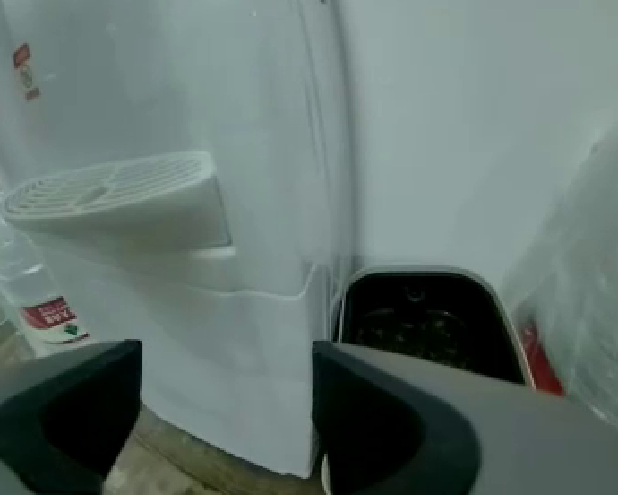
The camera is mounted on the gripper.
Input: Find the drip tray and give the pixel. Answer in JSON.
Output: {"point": [115, 196]}
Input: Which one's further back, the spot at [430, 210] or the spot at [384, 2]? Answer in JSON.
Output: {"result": "spot at [430, 210]"}
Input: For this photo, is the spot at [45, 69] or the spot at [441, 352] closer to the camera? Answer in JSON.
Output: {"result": "spot at [45, 69]"}
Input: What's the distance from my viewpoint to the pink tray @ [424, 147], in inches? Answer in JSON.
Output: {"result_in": null}
